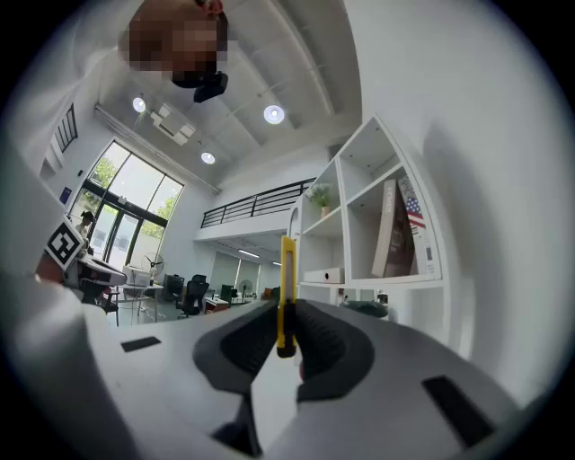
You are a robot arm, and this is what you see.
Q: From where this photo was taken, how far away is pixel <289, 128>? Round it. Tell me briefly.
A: Pixel <289, 128> sits about 401 centimetres away.
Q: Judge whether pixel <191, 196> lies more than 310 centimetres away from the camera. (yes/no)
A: yes
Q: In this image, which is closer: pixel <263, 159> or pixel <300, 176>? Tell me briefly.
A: pixel <300, 176>
